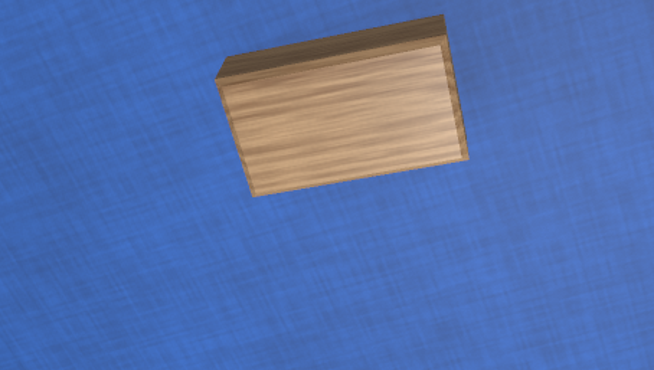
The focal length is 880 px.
The block at column 345, row 107 has a depth from the camera of 0.182 m.
The distance between the lens and the spot at column 102, row 281 is 0.229 m.
The estimated depth of the spot at column 321, row 36 from the camera is 0.192 m.
The z-distance from the camera to the spot at column 638, row 267 is 0.213 m.
Measured from the camera, the spot at column 543, row 231 is 0.210 m away.
Of the two, the spot at column 481, row 59 and the spot at column 107, row 353, the one nearest the camera is the spot at column 481, row 59.
The block at column 345, row 107 and the spot at column 481, row 59 sit about 0.033 m from each other.
